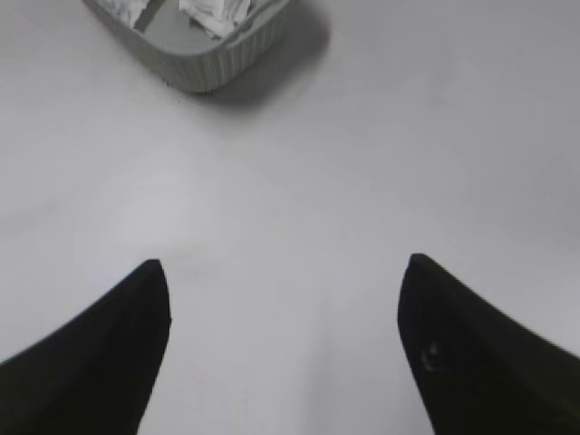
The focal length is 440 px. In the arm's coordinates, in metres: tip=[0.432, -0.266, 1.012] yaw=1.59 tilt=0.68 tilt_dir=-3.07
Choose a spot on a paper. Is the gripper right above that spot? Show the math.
Paper: at (216, 14)
Going straight down, the gripper lands at: (295, 309)
Error right in the image ≈ -0.064 m
Error up in the image ≈ 0.247 m
Image right, in the arm's axes = (cos(yaw), sin(yaw)) = (cos(1.59), sin(1.59)) = (-0.019, 1.000)
Image up, in the arm's axes = (-sin(yaw), cos(yaw)) = (-1.000, -0.019)
Move = error right × image right + error up × image up = -0.064 × (-0.019, 1.000) + 0.247 × (-1.000, -0.019) = (-0.246, -0.069) m
Goal = tip + move = (0.432, -0.266) + (-0.246, -0.069) = (0.186, -0.335) m
Length of the move = √((-0.246)² + (-0.069)²) = 0.255 m
Lined up (within 0.02 m)? 0.255 ≥ 0.02, so no
